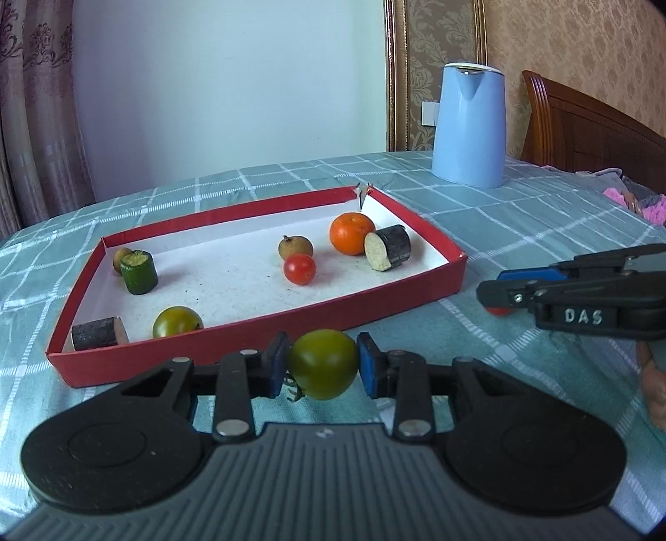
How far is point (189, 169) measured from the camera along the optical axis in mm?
1068

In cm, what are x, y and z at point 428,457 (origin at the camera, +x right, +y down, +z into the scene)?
(2.0, 3.8, 5.0)

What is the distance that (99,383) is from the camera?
0.498ft

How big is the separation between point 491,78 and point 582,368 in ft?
1.610

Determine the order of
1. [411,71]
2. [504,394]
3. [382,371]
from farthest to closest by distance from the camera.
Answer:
[411,71], [382,371], [504,394]

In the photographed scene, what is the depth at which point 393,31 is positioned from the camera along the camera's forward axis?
31.63 inches

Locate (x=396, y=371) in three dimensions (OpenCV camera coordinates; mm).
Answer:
(23, 35, 96)

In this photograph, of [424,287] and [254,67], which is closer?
[424,287]

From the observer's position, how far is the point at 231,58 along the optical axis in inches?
34.94

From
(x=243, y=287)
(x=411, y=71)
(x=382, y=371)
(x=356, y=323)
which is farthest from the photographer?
(x=411, y=71)

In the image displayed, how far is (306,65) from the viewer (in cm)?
93.7

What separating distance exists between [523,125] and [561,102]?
23.5 cm

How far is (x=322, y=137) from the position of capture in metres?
1.081

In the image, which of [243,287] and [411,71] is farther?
[411,71]

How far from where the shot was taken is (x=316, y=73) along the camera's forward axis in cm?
95.9

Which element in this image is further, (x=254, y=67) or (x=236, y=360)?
(x=254, y=67)

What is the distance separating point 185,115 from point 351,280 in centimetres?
104.9

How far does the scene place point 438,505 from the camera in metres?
0.038

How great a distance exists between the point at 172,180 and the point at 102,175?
333mm

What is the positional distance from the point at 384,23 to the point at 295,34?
314mm

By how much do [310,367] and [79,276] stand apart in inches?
8.91

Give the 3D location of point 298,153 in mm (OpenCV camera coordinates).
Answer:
(-99, -411, 1101)

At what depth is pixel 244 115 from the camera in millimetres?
1002
